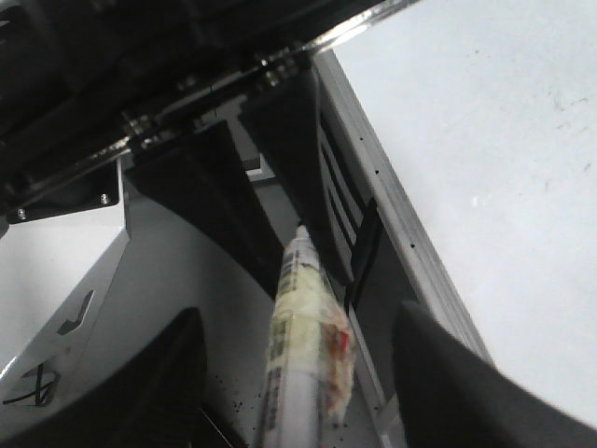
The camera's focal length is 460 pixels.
The arm's lateral step to align the jaws with the whiteboard at (485, 141) is 11.5 centimeters right.
Along the gripper's pointing direction, the whiteboard at (485, 141) lies ahead of the fingertips by 18.1 centimeters.
For the arm to point straight at the whiteboard at (485, 141), its up/down shift in the gripper's own frame is 1.3 centimeters up.
